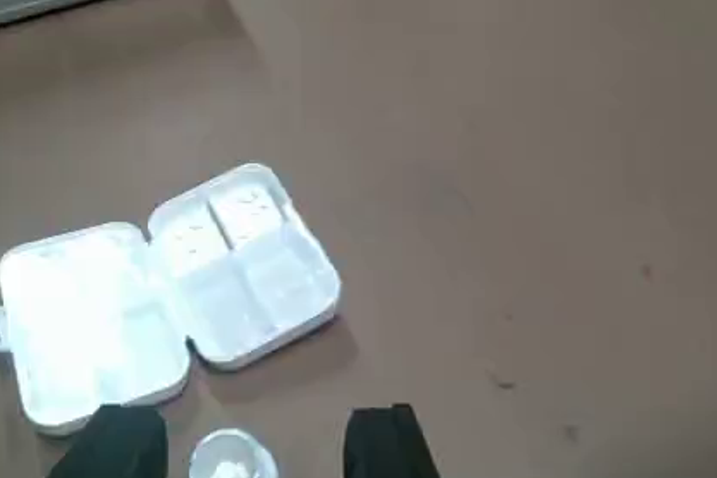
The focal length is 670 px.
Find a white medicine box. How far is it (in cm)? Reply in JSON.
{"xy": [107, 301], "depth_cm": 33.4}
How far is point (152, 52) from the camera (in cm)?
49.4
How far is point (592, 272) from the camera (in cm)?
34.1
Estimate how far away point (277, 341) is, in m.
0.310
